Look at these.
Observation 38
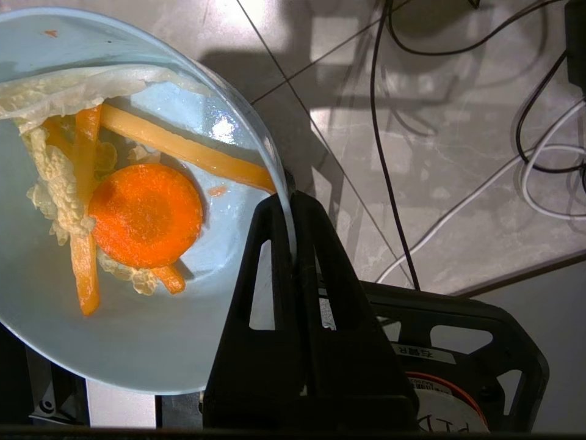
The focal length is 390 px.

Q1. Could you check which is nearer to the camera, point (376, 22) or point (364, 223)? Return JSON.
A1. {"answer": "point (376, 22)"}

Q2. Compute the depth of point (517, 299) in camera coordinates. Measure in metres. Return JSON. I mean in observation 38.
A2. {"answer_m": 0.752}

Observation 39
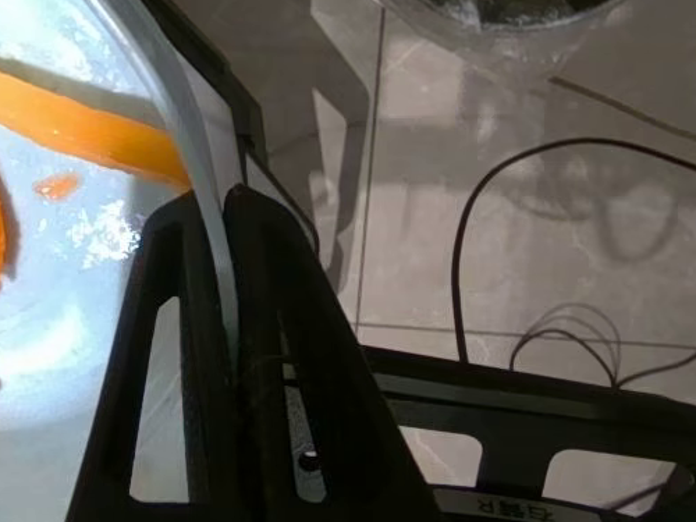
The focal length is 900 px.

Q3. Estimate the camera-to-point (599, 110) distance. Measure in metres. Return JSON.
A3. {"answer_m": 0.965}

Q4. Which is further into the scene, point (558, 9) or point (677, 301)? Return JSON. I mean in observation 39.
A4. {"answer": "point (677, 301)"}

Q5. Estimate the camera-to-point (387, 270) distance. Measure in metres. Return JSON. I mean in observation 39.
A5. {"answer_m": 1.037}

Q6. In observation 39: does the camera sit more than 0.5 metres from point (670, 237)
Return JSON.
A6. {"answer": true}

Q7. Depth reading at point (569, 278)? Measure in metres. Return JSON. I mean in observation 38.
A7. {"answer_m": 0.729}

